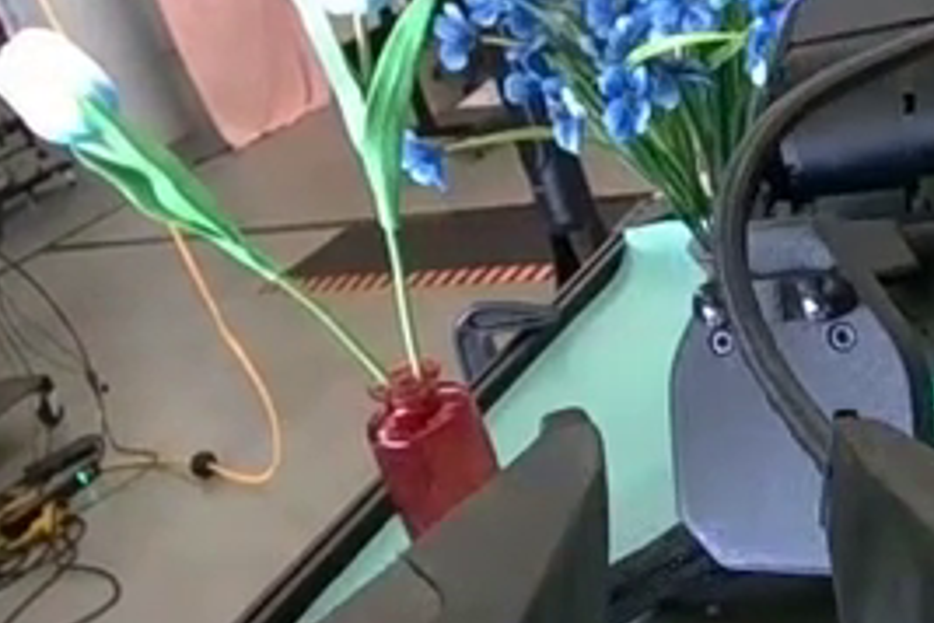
farther object (the red vase | the white tulip at pixel x=43, y=75): the red vase
width (the white tulip at pixel x=43, y=75): 3.6 centimeters
